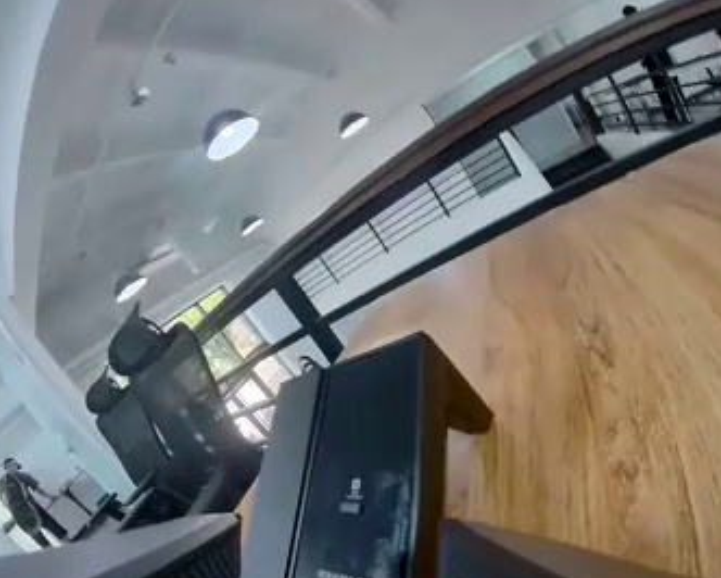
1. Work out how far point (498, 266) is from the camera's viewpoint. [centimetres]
48.6 cm
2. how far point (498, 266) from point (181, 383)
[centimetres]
100.4 cm
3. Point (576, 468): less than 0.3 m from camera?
Yes
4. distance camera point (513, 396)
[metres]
0.227 m
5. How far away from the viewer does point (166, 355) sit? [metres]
0.968 m
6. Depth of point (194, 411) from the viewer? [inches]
38.8 in
